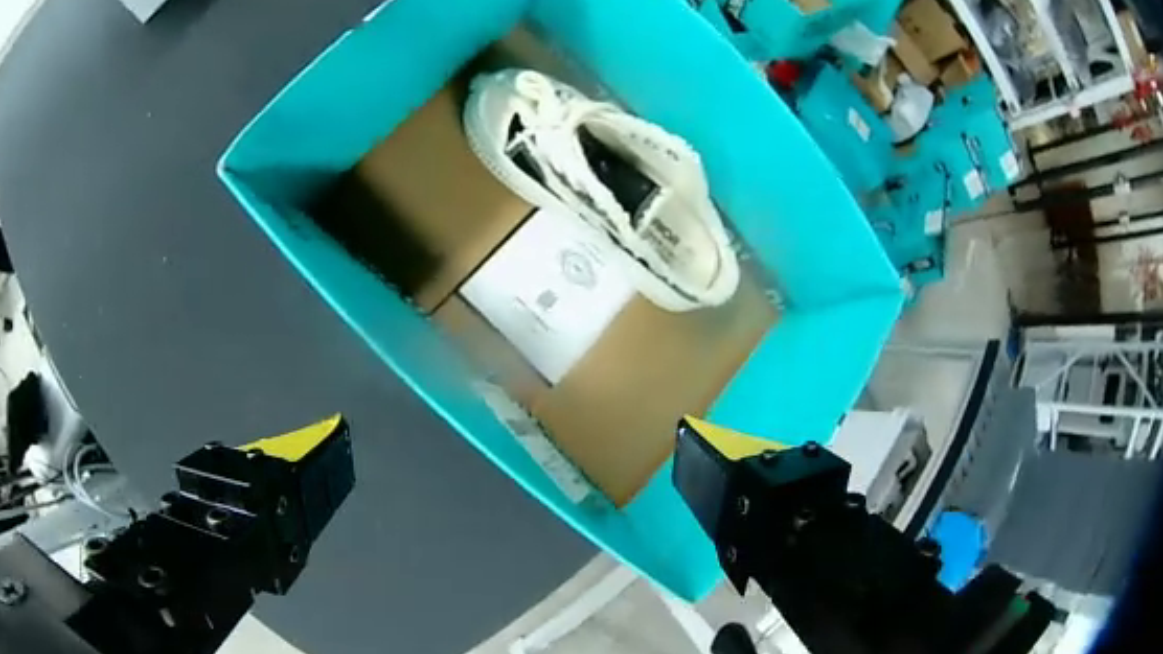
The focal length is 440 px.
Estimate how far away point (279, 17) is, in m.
0.356
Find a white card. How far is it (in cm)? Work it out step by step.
Pixel: (555, 285)
Edge pixels: (505, 246), (596, 338)
Apparent size = √((596 - 505)² + (338 - 246)²) = 129 px
Actual size ≈ 11.1 cm
Distance = focal length · actual size / apparent size = 440 · 11.1 / 129 = 37.9 cm
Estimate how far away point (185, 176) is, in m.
0.334
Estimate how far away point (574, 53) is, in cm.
36.0
